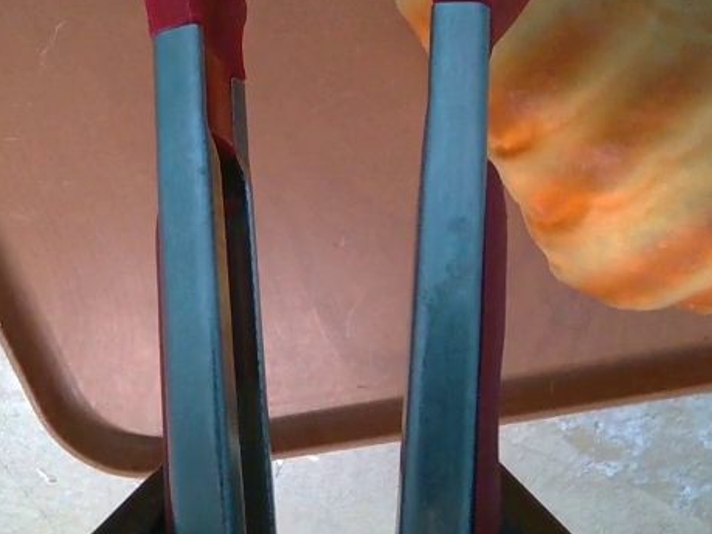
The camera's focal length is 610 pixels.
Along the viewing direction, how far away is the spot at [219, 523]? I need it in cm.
7.0 cm
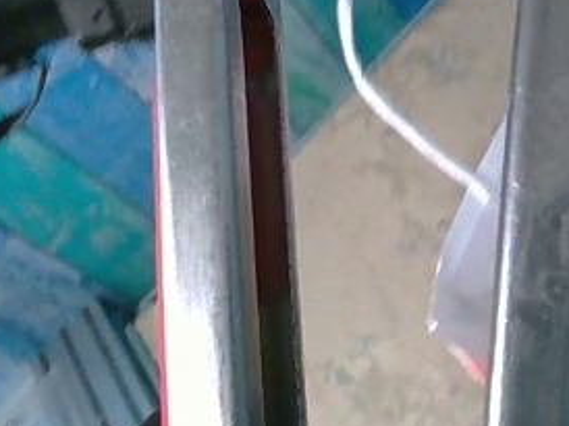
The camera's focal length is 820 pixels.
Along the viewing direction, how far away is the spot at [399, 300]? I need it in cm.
62.2 cm
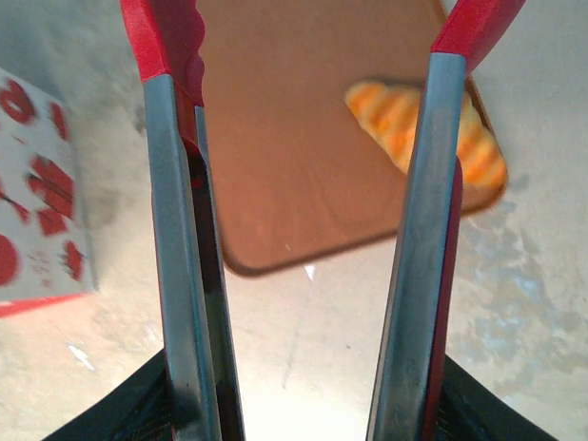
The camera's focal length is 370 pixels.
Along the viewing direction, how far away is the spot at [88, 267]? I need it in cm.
36.6 cm
